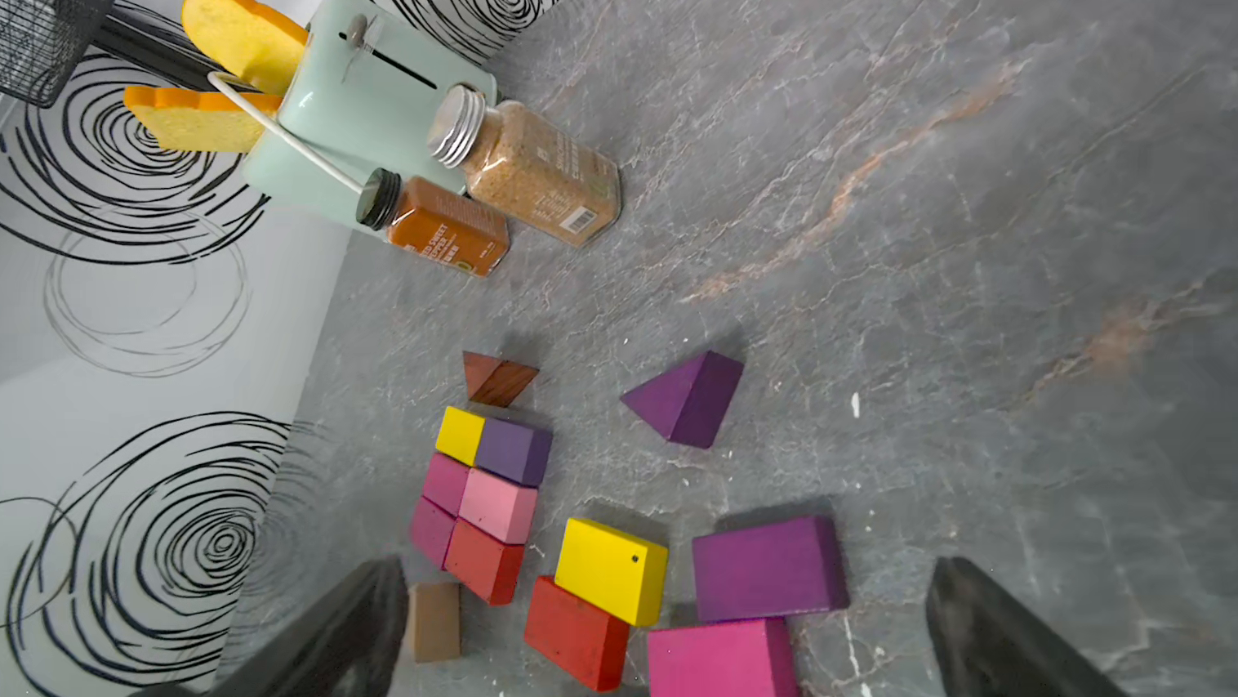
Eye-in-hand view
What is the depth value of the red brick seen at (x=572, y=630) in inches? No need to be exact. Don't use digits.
ten inches
